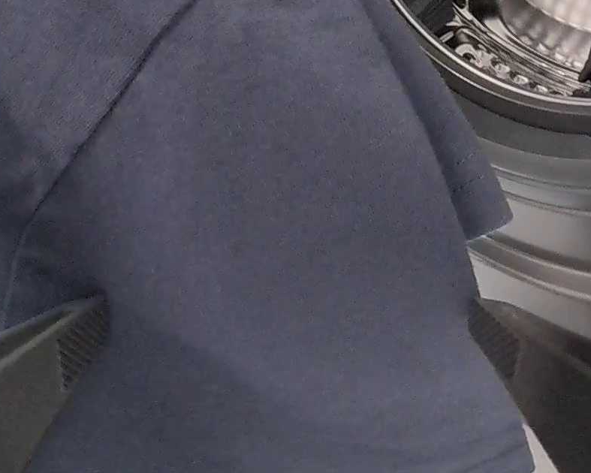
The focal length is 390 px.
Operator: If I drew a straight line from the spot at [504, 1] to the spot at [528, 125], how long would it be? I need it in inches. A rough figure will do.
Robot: approx. 11 in
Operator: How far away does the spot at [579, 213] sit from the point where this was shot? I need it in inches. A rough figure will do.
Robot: approx. 7 in
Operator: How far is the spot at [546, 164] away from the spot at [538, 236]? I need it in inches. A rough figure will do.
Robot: approx. 2 in
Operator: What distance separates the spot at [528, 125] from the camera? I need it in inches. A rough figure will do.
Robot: approx. 9 in
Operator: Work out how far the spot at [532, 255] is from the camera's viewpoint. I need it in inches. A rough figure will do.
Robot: approx. 9 in
